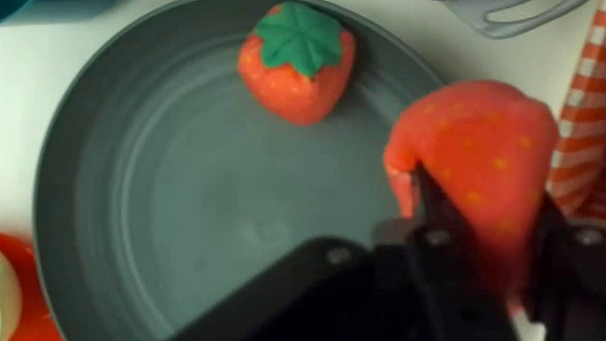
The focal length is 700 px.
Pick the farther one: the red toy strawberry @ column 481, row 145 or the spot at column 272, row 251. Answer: spot at column 272, row 251
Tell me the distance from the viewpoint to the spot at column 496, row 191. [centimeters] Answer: 14.1
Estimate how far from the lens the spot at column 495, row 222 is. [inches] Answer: 5.5
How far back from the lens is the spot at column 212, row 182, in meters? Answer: 0.381
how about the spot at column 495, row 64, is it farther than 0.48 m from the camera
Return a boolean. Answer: false
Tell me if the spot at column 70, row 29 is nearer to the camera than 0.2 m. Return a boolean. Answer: false
